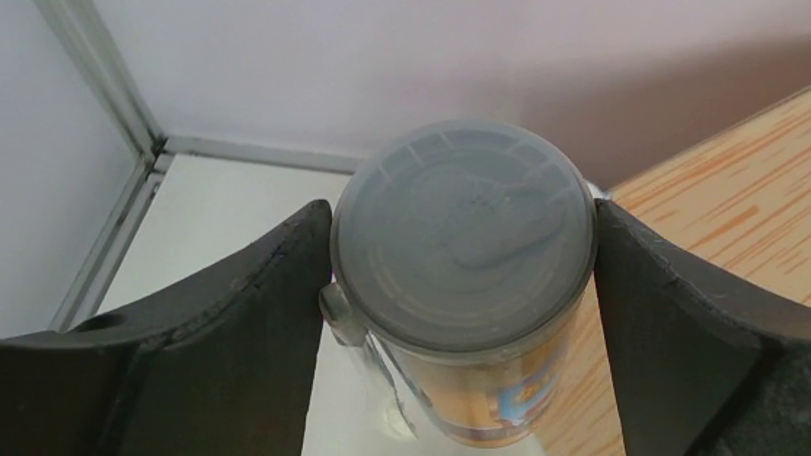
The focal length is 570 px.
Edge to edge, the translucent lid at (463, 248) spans 0.061 metres.
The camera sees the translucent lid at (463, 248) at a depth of 0.132 metres.
